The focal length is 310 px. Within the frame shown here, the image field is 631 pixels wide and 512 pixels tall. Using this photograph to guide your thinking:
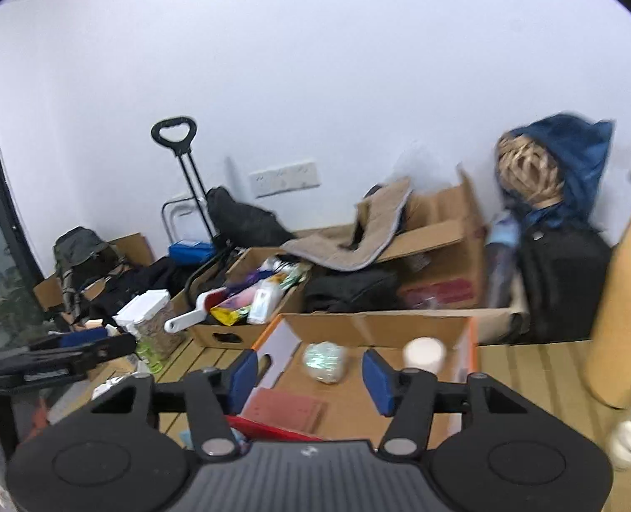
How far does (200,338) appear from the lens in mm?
616

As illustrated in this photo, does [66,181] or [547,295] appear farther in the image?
[66,181]

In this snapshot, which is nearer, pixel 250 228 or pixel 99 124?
pixel 250 228

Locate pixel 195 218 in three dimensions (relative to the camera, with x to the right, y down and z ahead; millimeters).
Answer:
(-514, -171, 1266)

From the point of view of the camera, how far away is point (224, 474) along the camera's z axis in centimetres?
4.3

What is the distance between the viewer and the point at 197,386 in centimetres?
8.0

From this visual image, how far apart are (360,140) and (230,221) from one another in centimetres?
47.5

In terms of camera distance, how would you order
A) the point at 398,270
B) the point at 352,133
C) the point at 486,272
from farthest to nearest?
1. the point at 352,133
2. the point at 398,270
3. the point at 486,272

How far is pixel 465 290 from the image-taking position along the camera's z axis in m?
0.57

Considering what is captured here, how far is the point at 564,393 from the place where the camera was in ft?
0.97

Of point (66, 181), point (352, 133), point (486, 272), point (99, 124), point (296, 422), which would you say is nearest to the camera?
point (296, 422)

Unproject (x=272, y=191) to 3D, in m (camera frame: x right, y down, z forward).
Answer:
(-0.154, -0.234, 1.104)

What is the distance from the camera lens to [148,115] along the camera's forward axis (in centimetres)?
109.2

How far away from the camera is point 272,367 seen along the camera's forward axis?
48.6 cm

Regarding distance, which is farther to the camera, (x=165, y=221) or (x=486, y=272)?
(x=165, y=221)

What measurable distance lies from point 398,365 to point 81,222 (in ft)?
6.44

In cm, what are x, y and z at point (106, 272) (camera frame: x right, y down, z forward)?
(-110.0, 6.1, 136.9)

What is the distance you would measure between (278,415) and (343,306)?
23.8 centimetres

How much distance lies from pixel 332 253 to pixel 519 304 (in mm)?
391

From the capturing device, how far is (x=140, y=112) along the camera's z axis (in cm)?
109.2

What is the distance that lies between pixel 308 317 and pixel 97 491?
1.638 feet

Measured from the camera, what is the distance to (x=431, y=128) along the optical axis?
2.714ft

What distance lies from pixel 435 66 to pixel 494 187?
409 millimetres
